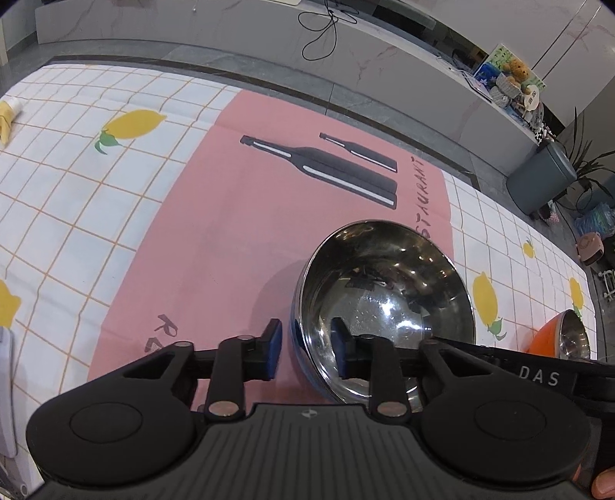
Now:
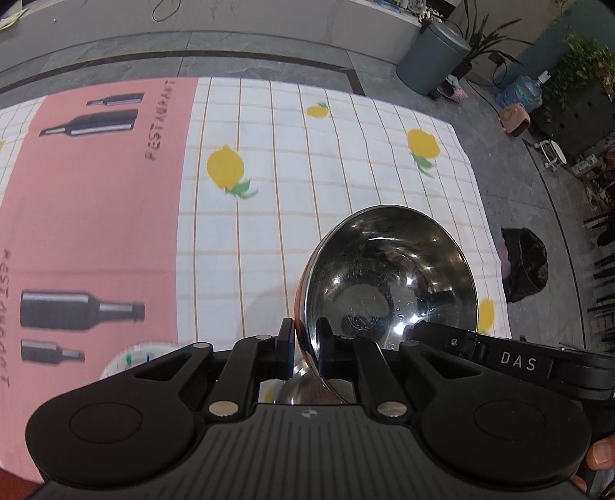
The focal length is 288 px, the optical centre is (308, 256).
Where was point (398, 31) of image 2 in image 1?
[517, 144]
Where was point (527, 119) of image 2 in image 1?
[601, 250]
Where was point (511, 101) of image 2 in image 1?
[588, 228]
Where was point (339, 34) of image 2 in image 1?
[468, 135]
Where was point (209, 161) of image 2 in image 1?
[474, 288]
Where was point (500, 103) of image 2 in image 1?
[578, 228]
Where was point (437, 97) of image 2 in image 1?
[536, 218]
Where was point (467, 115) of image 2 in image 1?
[554, 239]
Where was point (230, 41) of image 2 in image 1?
[371, 109]
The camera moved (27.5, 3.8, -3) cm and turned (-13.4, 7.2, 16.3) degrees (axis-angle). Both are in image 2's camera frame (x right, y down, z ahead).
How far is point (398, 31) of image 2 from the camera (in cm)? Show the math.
Same point in image 1: (517, 144)
Lens distortion: too large to triangulate
Depth ≈ 110.0 cm
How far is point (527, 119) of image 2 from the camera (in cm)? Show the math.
Same point in image 1: (601, 250)
Lens distortion: too large to triangulate
Depth ≈ 138.7 cm
